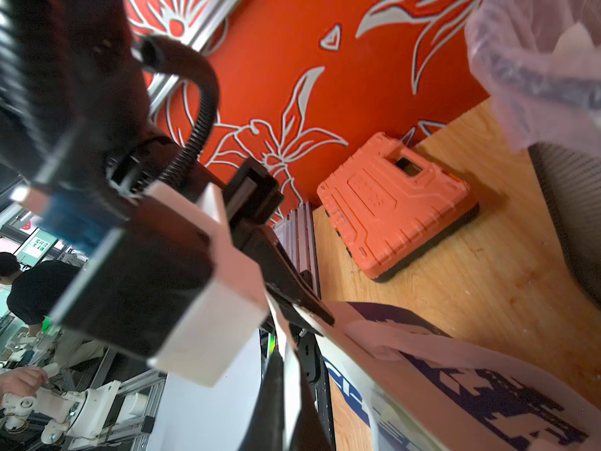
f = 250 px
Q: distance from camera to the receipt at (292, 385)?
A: Around 7.5 cm
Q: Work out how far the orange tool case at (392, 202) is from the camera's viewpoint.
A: Around 42.6 cm
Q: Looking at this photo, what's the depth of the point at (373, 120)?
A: Around 56.8 cm
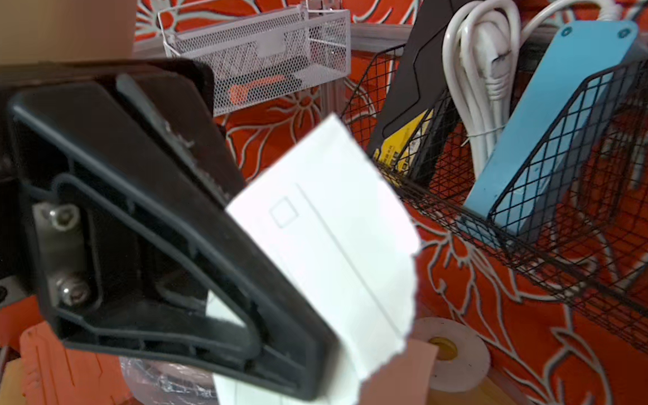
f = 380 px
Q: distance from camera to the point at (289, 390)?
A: Around 6.8 cm
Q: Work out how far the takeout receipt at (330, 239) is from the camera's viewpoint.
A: Around 6.6 cm
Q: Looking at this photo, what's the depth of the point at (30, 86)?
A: Around 7.2 cm
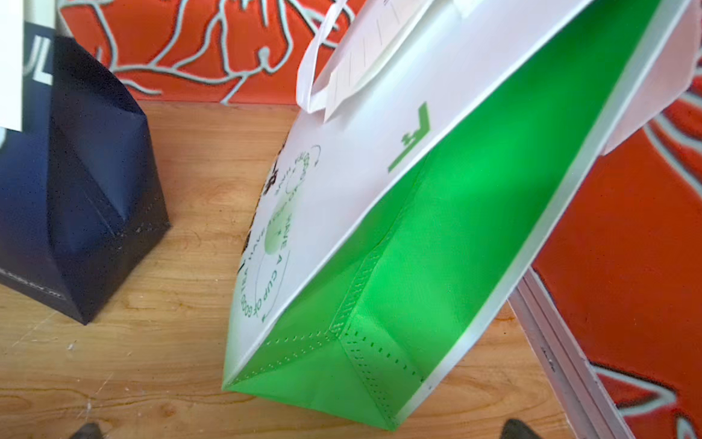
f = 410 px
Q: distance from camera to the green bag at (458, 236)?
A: Around 17.4 cm
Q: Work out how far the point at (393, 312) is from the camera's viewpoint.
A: Around 21.4 cm
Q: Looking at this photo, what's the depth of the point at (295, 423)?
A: Around 25.2 cm
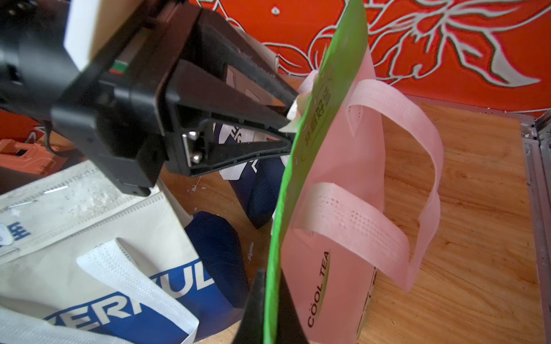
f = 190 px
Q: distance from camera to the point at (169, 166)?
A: Around 12.2 cm
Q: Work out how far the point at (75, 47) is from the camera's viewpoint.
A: Around 8.2 cm
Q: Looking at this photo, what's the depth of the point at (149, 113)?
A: Around 8.0 cm
